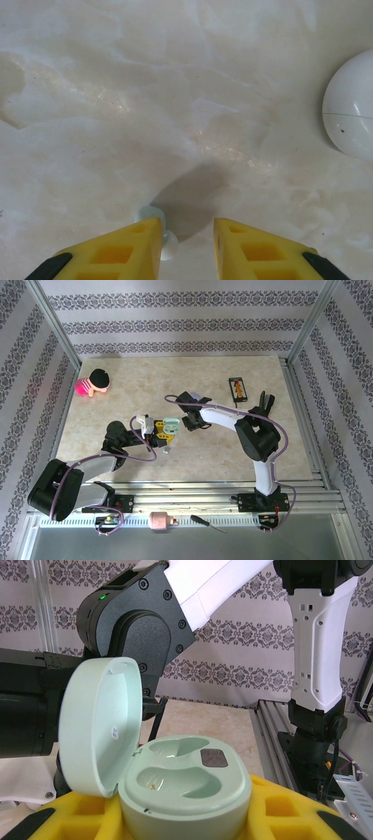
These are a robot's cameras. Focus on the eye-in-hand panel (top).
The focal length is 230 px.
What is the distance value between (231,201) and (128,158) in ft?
0.17

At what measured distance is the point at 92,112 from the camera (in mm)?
98

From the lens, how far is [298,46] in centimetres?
10.3

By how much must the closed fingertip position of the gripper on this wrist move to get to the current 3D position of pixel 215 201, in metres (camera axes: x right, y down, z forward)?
(0.013, -0.007, 0.017)

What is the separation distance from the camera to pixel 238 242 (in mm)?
70

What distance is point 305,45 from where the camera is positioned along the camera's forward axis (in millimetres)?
104

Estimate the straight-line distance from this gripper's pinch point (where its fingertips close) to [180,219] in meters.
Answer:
0.02

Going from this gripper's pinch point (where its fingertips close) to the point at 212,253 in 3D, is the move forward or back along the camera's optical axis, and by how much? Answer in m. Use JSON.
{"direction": "forward", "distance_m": 0.021}

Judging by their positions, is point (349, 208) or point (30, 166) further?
point (349, 208)

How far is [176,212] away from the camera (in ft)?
0.36

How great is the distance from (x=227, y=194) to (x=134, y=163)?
0.05m

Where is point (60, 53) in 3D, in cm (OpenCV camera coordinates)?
(-5.2, -3.7, 9.3)

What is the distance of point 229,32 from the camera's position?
0.10 m

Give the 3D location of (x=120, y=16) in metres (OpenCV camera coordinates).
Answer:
(-0.027, -0.052, 0.094)

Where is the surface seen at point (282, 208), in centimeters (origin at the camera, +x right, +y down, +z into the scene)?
(4.8, 3.3, 11.5)

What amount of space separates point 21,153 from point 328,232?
15.3 centimetres

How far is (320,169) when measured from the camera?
0.373 ft

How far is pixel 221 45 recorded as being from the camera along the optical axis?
100 mm

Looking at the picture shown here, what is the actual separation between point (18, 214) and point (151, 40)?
3.78 inches

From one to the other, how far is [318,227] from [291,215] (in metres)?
0.02

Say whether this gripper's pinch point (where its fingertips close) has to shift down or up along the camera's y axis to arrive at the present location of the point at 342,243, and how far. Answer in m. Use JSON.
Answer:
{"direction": "down", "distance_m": 0.019}

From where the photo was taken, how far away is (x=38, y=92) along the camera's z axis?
0.10 m

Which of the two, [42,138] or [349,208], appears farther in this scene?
[349,208]

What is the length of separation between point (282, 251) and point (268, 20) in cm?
9.2
